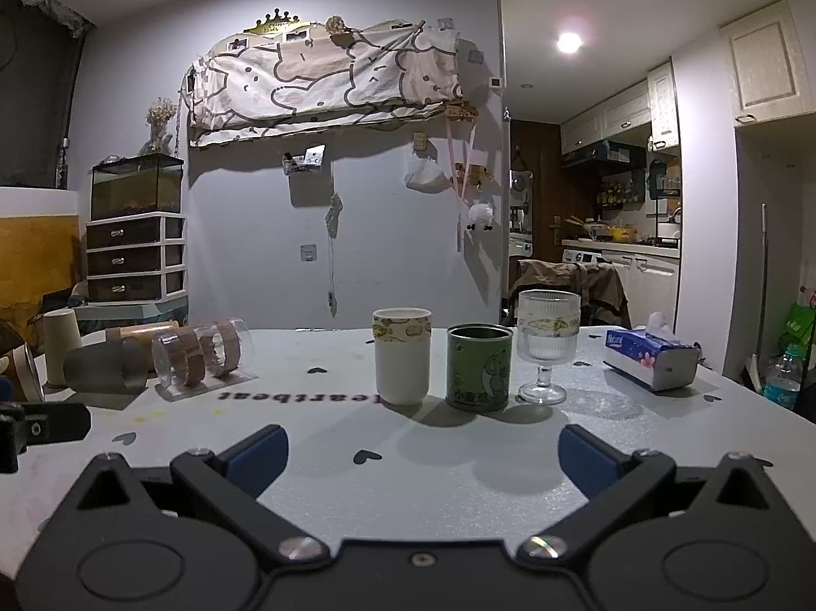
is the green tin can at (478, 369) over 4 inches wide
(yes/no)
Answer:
no
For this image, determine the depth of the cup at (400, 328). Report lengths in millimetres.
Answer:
~433 millimetres
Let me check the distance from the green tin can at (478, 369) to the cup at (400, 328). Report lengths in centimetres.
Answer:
~9.3 centimetres
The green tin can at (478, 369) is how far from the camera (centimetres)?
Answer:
~43.9 centimetres
